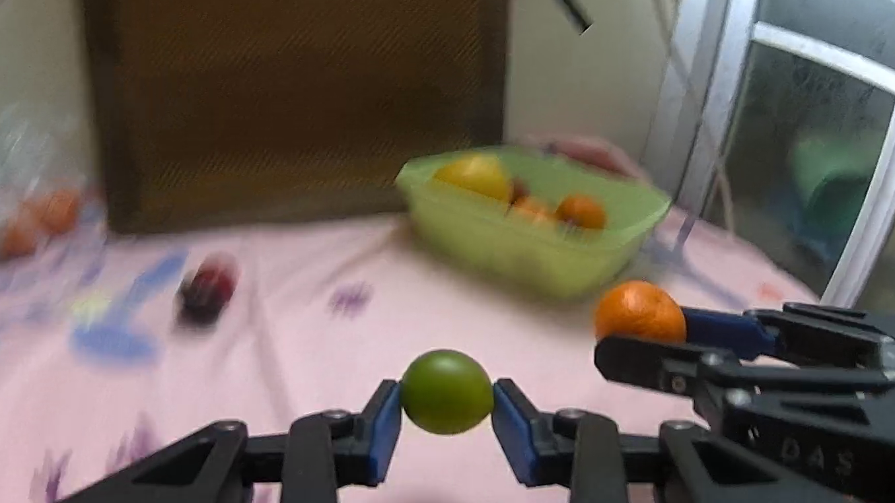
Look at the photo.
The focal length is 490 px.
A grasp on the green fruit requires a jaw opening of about 2.8 centimeters.
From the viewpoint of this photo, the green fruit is 14.4 centimeters away.
